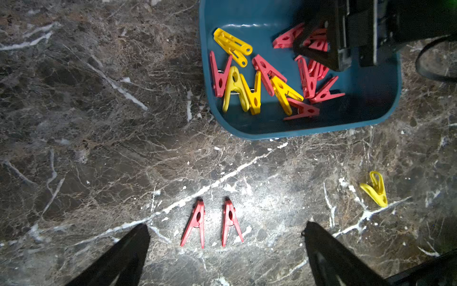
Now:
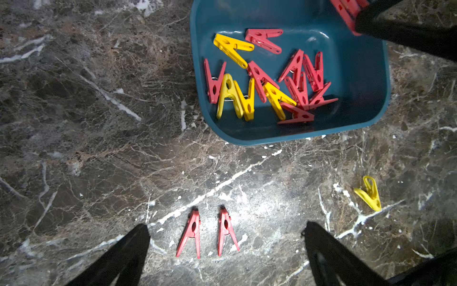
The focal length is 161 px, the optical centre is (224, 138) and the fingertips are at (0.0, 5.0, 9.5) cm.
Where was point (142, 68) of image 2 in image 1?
[148, 57]
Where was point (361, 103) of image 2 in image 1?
[369, 99]
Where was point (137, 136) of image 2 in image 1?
[143, 125]
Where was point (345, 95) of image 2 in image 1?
[354, 91]
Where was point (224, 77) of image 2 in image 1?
[230, 69]
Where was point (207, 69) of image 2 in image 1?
[213, 62]
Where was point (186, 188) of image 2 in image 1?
[192, 179]
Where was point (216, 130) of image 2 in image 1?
[222, 121]
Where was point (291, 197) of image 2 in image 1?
[296, 191]
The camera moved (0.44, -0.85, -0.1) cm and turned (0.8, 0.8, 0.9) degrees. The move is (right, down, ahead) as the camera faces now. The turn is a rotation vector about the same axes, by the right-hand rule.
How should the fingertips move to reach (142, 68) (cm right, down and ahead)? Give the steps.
Match in image 1: (148, 57)
Lens distortion: small
Without the rotation = (148, 57) rotated by (-0.8, -0.8, -0.9) degrees = (145, 60)
Shift in y = 60 − 68 = -8 px, too small to triangulate
Estimated depth ≈ 20.8 cm
Right of the camera ≈ -10.7 cm
Down from the camera ≈ -8.5 cm
Offset = (right, down, depth) − fingertips = (-10.7, -8.5, 20.8) − (0.0, 5.0, 9.5) = (-10.7, -13.5, 11.3) cm
Between the fingers? no
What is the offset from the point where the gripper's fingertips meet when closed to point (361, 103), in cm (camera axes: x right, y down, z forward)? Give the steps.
Match in image 1: (369, 99)
Lens distortion: small
Without the rotation = (369, 99) rotated by (-0.8, -0.8, -0.9) degrees = (364, 100)
Shift in x = 364 − 361 = 3 px, too small to triangulate
Estimated depth ≈ 22.6 cm
Right of the camera ≈ 19.3 cm
Down from the camera ≈ -4.7 cm
Offset = (right, down, depth) − fingertips = (19.3, -4.7, 22.6) − (0.0, 5.0, 9.5) = (19.3, -9.7, 13.1) cm
Between the fingers? no
